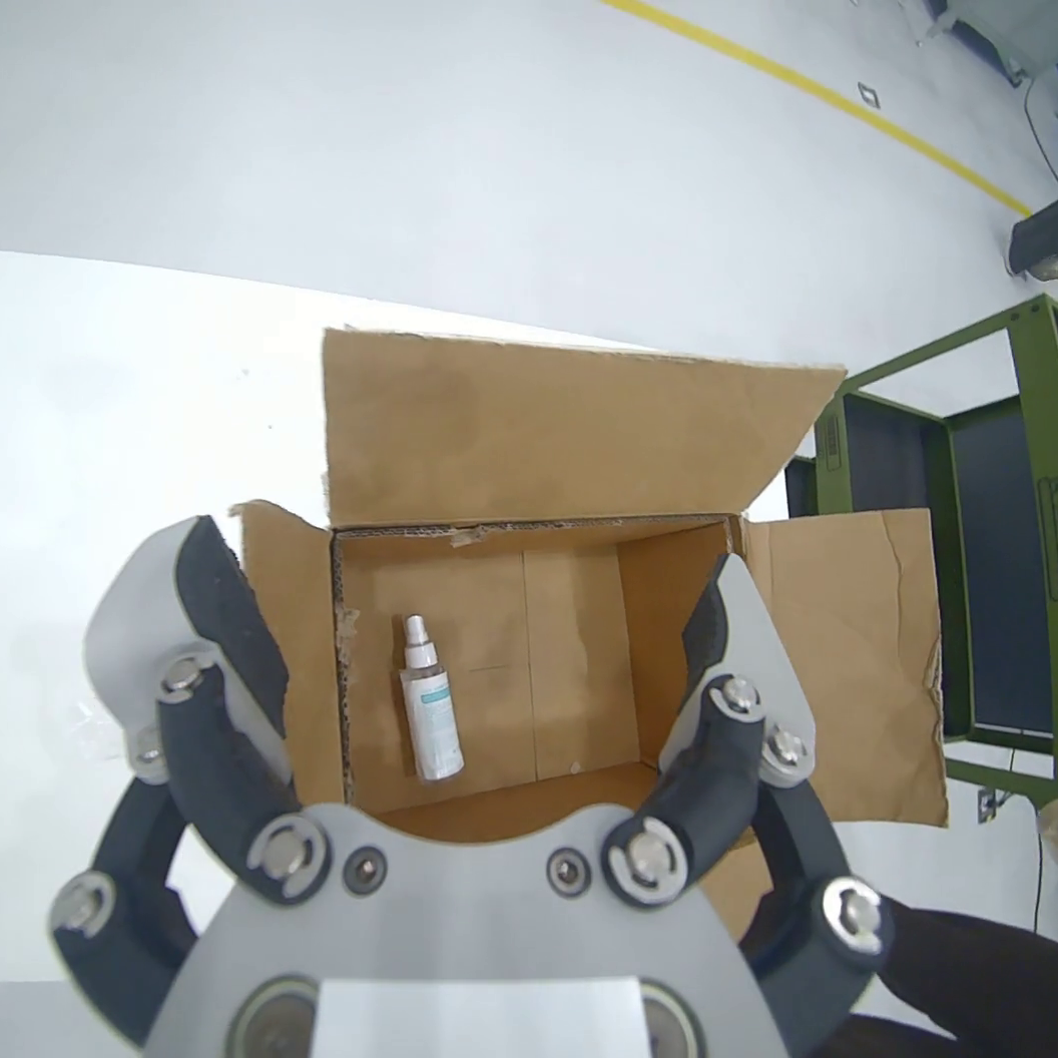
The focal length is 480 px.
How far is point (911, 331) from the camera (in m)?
1.74
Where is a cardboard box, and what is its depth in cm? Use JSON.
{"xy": [552, 505], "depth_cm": 30.4}
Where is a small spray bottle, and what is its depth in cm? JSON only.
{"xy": [428, 695], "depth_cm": 39.5}
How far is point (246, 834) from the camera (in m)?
0.06
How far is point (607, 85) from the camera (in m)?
1.43
